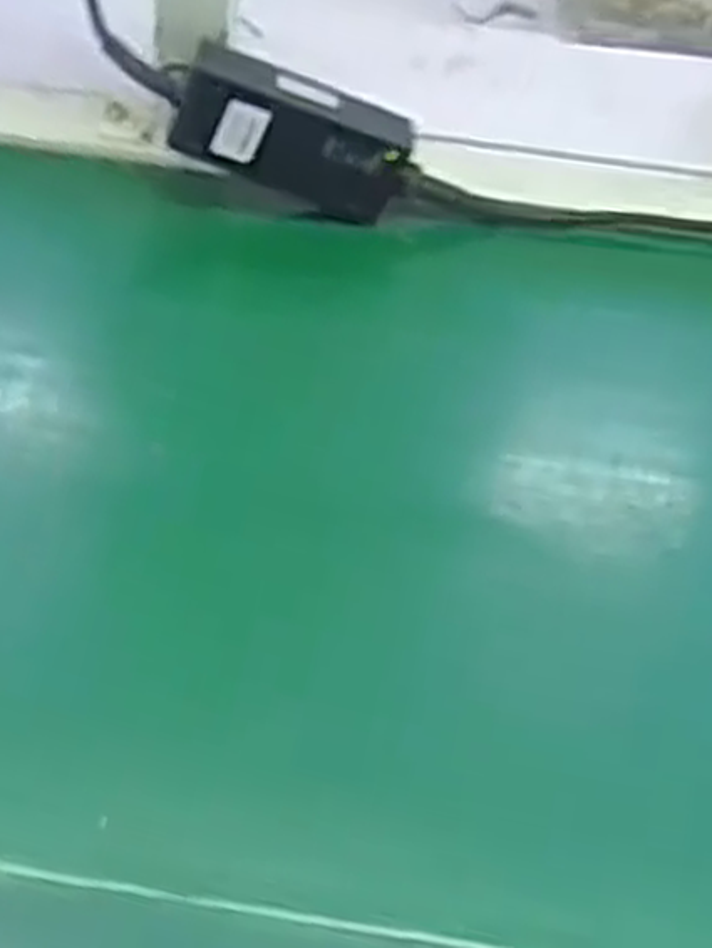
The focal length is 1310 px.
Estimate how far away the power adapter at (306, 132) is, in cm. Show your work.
Edge pixels: (182, 92), (403, 182)
True span ≈ 11.8 cm
Span in pixels = √((403 − 182)² + (182 − 92)²) = 239 px
Depth = focal length × true span ÷ span in pixels = 1310 × 11.8 ÷ 239 = 64.7 cm
